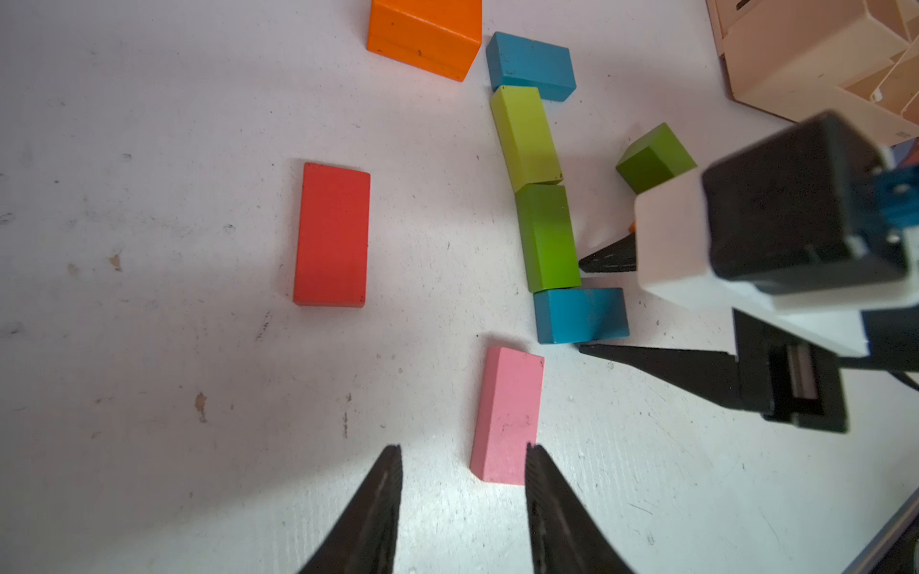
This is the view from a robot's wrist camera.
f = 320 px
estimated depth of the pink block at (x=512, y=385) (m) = 0.165
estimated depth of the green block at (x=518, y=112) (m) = 0.199
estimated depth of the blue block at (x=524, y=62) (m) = 0.207
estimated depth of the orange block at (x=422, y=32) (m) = 0.171
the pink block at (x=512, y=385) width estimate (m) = 0.031
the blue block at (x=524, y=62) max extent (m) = 0.062
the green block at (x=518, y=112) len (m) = 0.059
